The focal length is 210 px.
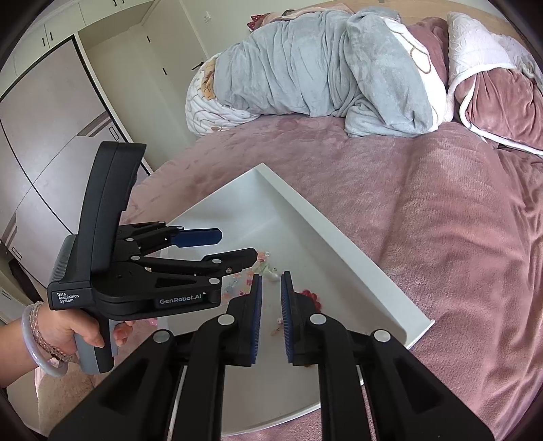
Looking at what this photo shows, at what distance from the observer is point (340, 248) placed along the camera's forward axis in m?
0.14

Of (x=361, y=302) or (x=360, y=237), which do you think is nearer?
(x=361, y=302)

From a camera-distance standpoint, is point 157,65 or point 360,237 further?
point 157,65

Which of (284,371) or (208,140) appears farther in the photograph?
(208,140)

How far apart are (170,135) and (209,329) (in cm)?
271.2

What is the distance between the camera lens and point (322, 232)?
0.535ft

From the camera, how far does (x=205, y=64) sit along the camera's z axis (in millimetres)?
757

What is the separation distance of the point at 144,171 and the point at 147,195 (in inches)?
51.04

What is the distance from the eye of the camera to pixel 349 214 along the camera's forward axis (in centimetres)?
29.3

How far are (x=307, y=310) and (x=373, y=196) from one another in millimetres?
266

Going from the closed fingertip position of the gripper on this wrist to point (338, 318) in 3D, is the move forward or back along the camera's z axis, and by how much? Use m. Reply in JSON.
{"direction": "forward", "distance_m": 0.072}

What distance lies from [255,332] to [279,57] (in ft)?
2.60

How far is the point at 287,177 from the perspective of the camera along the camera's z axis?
0.44m

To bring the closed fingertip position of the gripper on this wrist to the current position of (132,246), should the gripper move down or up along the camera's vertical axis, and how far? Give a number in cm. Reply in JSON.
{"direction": "up", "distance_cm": 2.0}

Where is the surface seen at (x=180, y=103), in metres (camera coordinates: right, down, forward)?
(-1.119, -1.511, 2.088)

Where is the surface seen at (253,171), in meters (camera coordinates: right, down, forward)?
(-0.027, -0.082, 0.305)

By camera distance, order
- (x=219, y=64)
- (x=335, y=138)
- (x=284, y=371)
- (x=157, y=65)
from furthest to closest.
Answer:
(x=157, y=65)
(x=219, y=64)
(x=335, y=138)
(x=284, y=371)

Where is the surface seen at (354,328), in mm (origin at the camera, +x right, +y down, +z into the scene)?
(86, 106, 185)

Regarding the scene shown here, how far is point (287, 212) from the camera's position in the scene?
25.9 cm

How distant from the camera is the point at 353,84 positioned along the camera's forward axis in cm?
43.0

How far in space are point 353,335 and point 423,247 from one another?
0.20 meters

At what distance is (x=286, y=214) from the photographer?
276 millimetres

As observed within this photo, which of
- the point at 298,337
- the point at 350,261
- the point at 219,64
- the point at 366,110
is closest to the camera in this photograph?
the point at 298,337

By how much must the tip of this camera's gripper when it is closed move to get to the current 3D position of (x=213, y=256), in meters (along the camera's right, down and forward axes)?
(-0.047, -0.012, 0.033)

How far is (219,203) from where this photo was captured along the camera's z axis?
1.030 feet

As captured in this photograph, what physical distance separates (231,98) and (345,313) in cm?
83.2

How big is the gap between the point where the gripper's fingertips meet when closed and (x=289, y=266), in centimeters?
15.3
